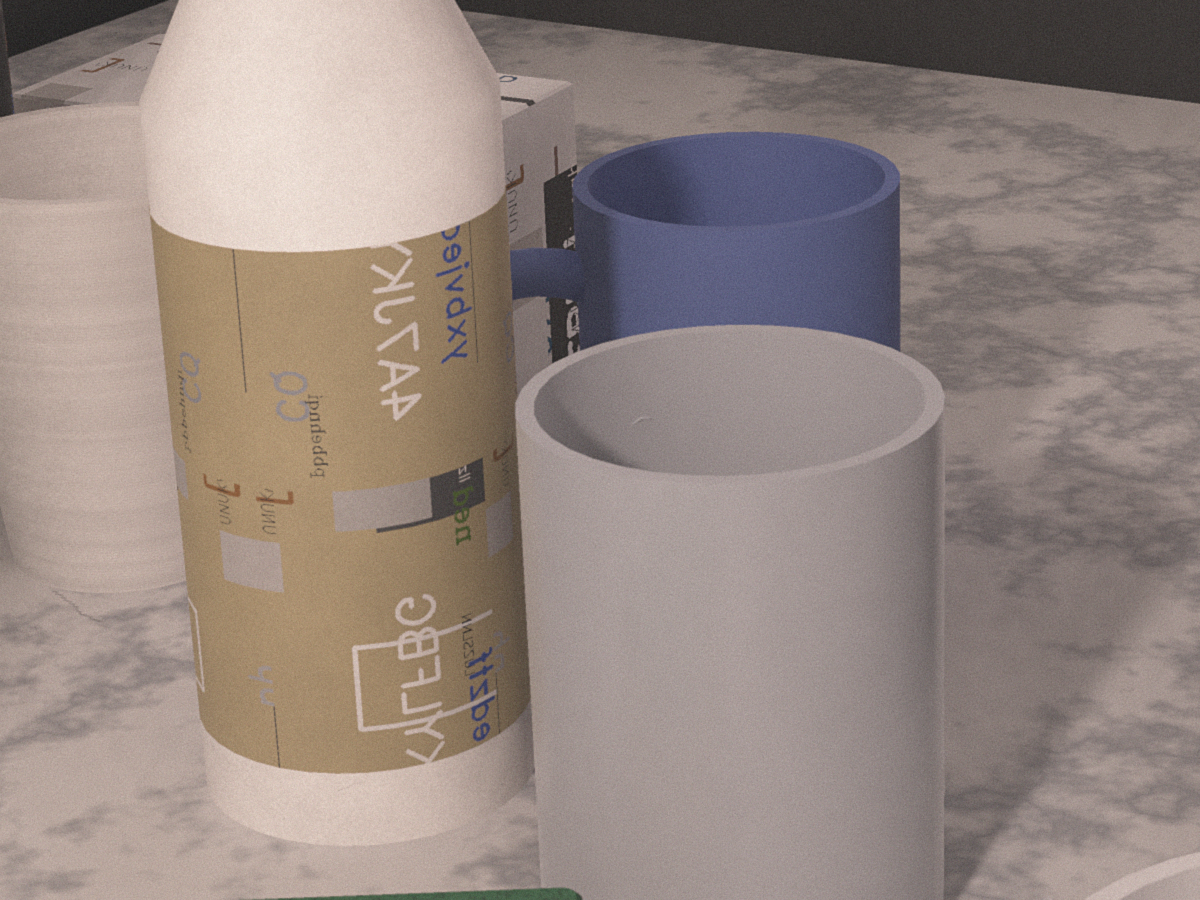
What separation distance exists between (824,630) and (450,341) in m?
0.093

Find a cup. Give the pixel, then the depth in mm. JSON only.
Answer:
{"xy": [83, 356], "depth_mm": 654}

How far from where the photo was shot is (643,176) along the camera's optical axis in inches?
26.02

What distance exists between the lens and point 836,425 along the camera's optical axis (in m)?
0.545

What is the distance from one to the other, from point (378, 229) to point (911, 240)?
36.9 cm

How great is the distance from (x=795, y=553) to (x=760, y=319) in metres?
0.131

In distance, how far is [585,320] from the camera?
637 mm

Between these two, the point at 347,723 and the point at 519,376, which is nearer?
the point at 347,723

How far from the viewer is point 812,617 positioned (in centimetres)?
49.4

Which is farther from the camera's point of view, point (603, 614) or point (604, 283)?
point (604, 283)

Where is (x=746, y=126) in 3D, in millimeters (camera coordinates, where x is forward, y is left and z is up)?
(987, -46, 102)

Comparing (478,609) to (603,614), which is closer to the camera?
(603,614)

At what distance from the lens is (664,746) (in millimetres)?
504

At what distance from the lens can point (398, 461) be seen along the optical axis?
0.548m

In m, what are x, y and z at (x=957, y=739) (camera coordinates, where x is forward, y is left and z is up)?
(0.604, -0.069, -0.056)

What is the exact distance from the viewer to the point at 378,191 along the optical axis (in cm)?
53.0

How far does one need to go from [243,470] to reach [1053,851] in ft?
0.524

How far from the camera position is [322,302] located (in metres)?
0.535
